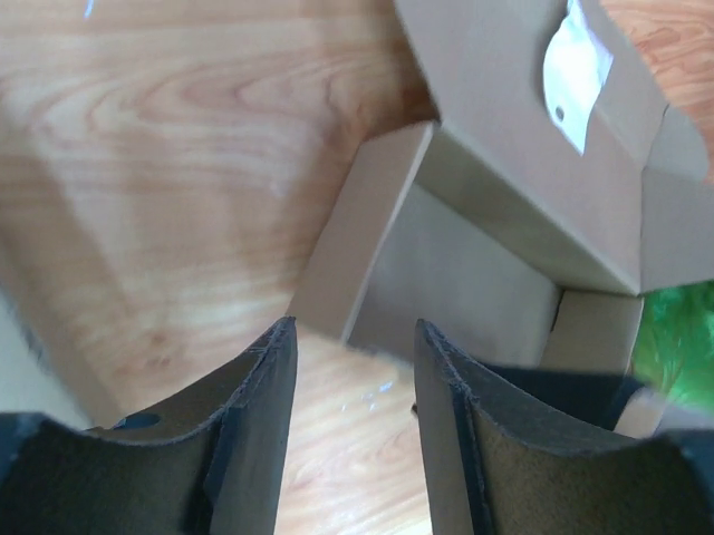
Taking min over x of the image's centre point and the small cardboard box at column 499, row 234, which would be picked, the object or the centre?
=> the centre
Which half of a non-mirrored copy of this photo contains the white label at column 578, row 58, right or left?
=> right
